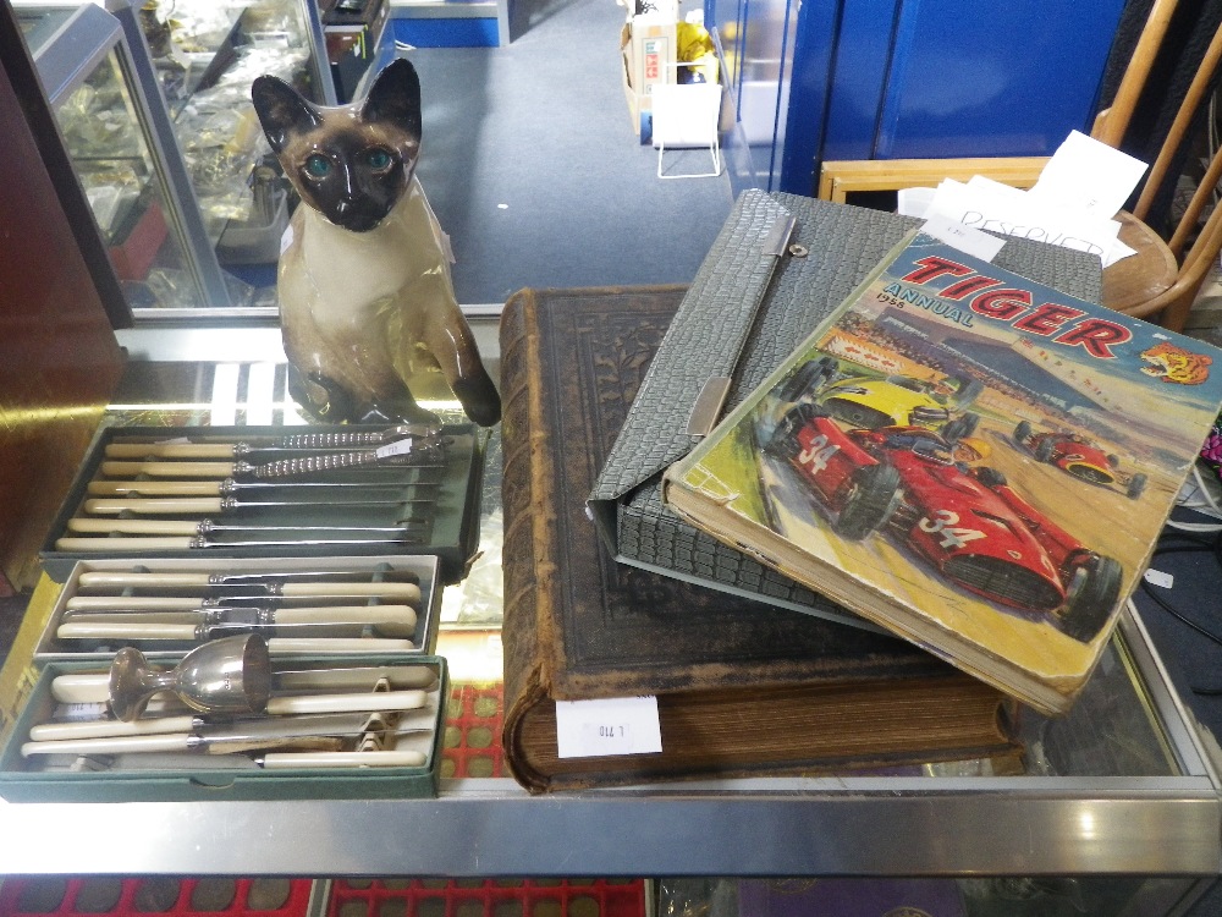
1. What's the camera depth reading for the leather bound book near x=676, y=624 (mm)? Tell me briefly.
About 664 millimetres from the camera.
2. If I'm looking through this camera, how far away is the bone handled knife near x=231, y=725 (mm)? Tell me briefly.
Maybe 685 millimetres.
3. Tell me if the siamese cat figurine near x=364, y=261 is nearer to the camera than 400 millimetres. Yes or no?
no
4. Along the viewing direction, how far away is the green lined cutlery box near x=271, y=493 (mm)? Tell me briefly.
Roughly 795 millimetres.
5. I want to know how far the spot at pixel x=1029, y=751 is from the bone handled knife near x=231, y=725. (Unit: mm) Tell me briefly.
Just about 429 millimetres.
